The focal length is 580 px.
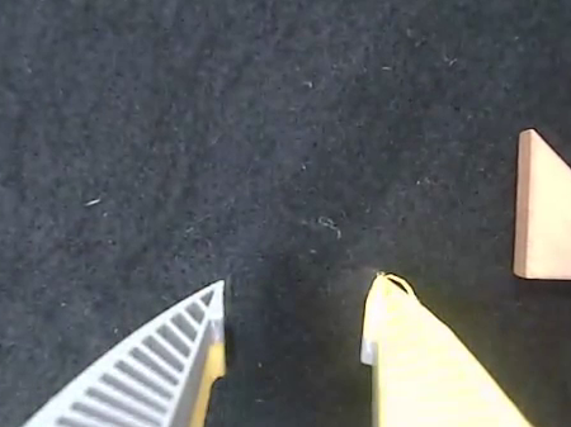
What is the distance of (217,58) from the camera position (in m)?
0.142

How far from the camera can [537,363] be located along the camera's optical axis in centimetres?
14.4

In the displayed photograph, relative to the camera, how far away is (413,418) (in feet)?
0.293

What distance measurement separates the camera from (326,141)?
143 millimetres

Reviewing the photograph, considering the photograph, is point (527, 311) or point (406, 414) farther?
point (527, 311)

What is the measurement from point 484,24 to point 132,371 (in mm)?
115

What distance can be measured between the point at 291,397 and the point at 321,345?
0.048 feet

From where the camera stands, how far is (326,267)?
0.142m

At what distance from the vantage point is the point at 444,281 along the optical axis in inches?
5.64

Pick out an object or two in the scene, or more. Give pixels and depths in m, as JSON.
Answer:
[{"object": "plain wooden triangle", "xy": [567, 221], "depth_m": 0.141}]

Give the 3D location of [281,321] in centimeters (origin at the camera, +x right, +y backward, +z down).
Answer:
(-0.1, -14.2, 2.6)

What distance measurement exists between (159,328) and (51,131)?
62 millimetres

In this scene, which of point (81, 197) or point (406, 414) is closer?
point (406, 414)

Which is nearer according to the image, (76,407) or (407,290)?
(76,407)

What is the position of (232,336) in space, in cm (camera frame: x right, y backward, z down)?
(-1.3, -14.1, 3.0)

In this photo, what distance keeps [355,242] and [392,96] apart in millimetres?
37

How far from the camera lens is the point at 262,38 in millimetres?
142

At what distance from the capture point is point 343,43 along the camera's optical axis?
0.143m
